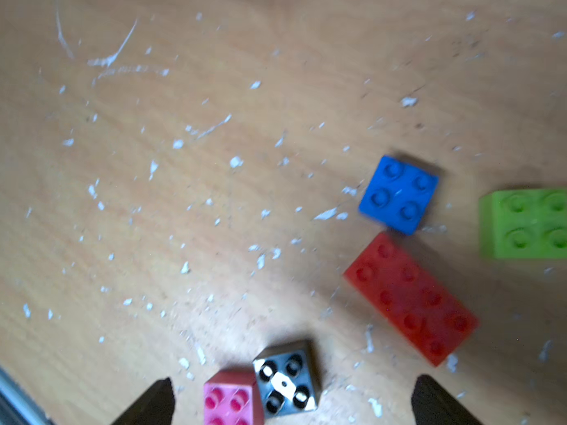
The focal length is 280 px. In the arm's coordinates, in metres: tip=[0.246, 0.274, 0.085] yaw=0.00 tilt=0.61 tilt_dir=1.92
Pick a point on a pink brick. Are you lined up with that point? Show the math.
Pink brick: pixel (233, 403)
Spot straight below the gripper: (315, 337)
Error right in the image ≈ -0.045 m
Error up in the image ≈ -0.033 m
Image right, in the arm's axes = (cos(yaw), sin(yaw)) = (cos(0.00), sin(0.00)) = (1.000, 0.000)
Image up, in the arm's axes = (-sin(yaw), cos(yaw)) = (0.000, 1.000)
Move = error right * image right + error up * image up = -0.045 * (1.000, 0.000) + (-0.033) * (0.000, 1.000) = (-0.045, -0.033) m
New position = tip + move = (0.246, 0.274) + (-0.045, -0.033) = (0.201, 0.241) m
Length of the move = sqrt((-0.045)^2 + (-0.033)^2) = 0.056 m
Lined up (within 0.02 m)? 0.056 >= 0.02, so no
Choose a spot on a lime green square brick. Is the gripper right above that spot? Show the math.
Lime green square brick: pixel (525, 218)
Spot straight below the gripper: (315, 337)
Error right in the image ≈ 0.105 m
Error up in the image ≈ 0.064 m
Image right, in the arm's axes = (cos(yaw), sin(yaw)) = (cos(0.00), sin(0.00)) = (1.000, 0.000)
Image up, in the arm's axes = (-sin(yaw), cos(yaw)) = (0.000, 1.000)
Move = error right * image right + error up * image up = 0.105 * (1.000, 0.000) + 0.064 * (0.000, 1.000) = (0.105, 0.064) m
New position = tip + move = (0.246, 0.274) + (0.105, 0.064) = (0.351, 0.338) m
Length of the move = sqrt(0.105^2 + 0.064^2) = 0.123 m
Lined up (within 0.02 m)? 0.123 >= 0.02, so no
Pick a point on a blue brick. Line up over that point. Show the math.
Blue brick: pixel (400, 190)
Spot straight below the gripper: (315, 337)
Error right in the image ≈ 0.049 m
Error up in the image ≈ 0.079 m
Image right, in the arm's axes = (cos(yaw), sin(yaw)) = (cos(0.00), sin(0.00)) = (1.000, 0.000)
Image up, in the arm's axes = (-sin(yaw), cos(yaw)) = (0.000, 1.000)
Move = error right * image right + error up * image up = 0.049 * (1.000, 0.000) + 0.079 * (0.000, 1.000) = (0.049, 0.079) m
New position = tip + move = (0.246, 0.274) + (0.049, 0.079) = (0.295, 0.353) m
Length of the move = sqrt(0.049^2 + 0.079^2) = 0.093 m
Lined up to begin with (within 0.02 m)? 0.093 >= 0.02, so no
